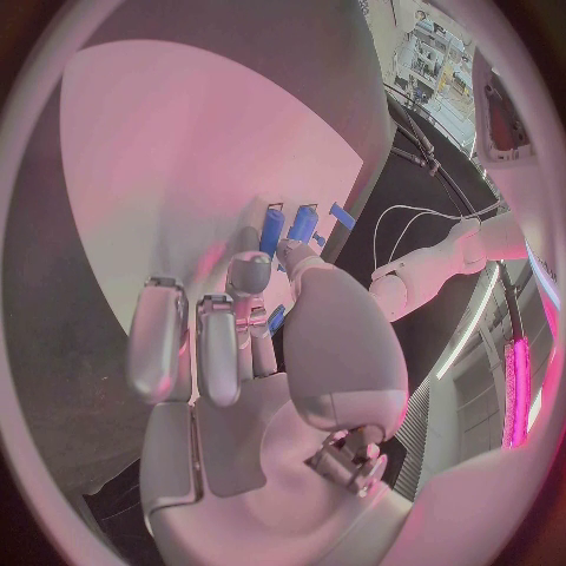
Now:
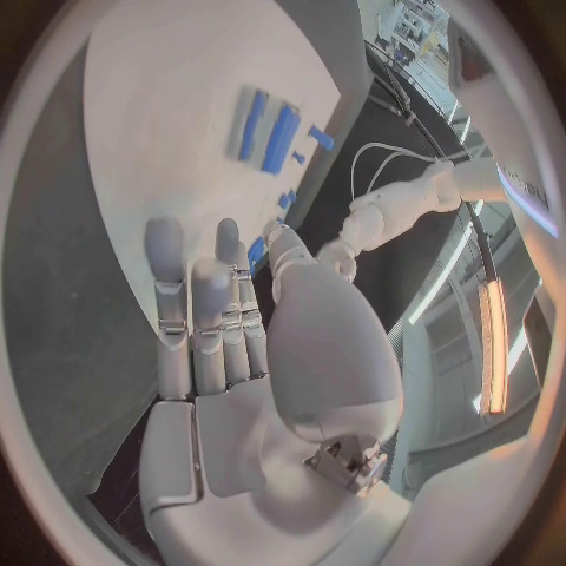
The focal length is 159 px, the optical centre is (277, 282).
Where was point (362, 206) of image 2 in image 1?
[385, 276]
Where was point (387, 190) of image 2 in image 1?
[410, 257]
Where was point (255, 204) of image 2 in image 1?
[274, 288]
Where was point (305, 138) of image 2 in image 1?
[326, 217]
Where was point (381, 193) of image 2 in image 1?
[404, 262]
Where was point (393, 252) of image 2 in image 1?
[418, 311]
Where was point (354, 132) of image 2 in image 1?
[378, 190]
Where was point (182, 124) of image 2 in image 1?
[193, 256]
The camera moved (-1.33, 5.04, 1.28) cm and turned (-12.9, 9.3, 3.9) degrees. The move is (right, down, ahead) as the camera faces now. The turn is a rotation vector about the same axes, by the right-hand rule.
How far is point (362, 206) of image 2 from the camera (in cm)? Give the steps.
Match in image 1: (385, 276)
Lens distortion: too large to triangulate
Estimated depth ≈ 35.0 cm
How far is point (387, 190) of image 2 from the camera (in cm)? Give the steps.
Match in image 1: (410, 257)
Lens distortion: too large to triangulate
Estimated depth ≈ 32.3 cm
